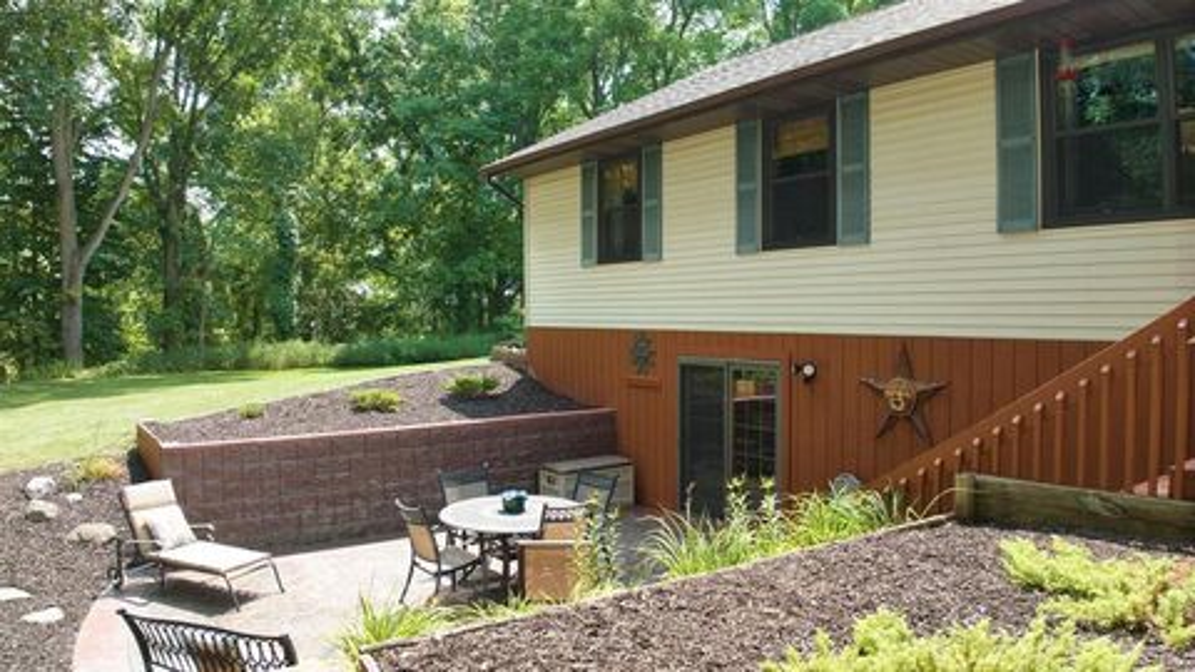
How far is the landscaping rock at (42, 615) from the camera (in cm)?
660.4
